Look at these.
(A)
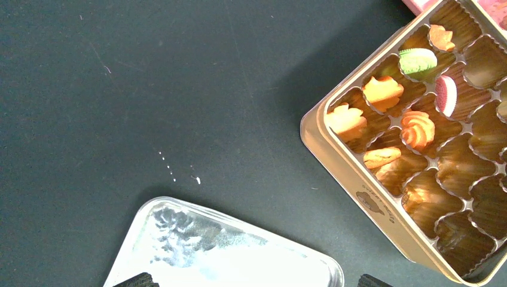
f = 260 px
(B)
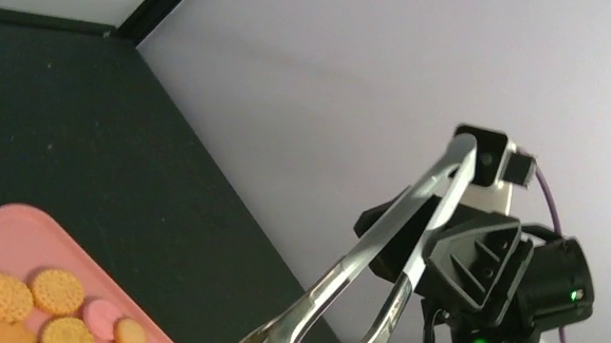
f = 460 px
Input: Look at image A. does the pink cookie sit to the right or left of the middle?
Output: Right.
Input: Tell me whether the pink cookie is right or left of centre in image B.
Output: Left.
